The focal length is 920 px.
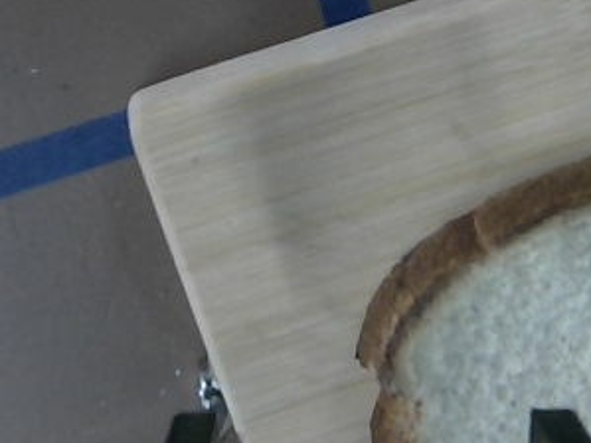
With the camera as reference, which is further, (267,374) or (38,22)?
(267,374)

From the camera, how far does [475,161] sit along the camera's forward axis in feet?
0.617

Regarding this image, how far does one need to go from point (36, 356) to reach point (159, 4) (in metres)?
0.082

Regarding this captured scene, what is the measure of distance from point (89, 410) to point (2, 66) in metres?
0.081

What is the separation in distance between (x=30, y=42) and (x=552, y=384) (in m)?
0.128

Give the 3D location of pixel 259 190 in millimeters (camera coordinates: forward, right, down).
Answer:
(183, -7, -6)

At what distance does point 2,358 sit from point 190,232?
0.055 metres

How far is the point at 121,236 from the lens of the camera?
0.648ft

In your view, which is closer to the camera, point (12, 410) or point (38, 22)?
point (38, 22)

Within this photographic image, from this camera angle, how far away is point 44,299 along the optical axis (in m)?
0.200

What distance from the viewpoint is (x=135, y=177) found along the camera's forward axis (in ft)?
0.632

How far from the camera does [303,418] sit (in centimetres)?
20.5

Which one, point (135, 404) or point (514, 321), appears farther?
point (135, 404)

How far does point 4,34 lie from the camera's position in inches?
6.95

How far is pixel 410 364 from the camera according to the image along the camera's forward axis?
0.620 ft

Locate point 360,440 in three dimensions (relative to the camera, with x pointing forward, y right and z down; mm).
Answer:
(211, 15, 48)

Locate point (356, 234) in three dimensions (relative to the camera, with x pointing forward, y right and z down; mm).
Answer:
(190, 13, 3)

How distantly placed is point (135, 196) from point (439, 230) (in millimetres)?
64

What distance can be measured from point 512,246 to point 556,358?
29 millimetres

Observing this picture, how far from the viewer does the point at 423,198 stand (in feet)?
0.622

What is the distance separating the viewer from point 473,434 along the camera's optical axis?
19.9cm
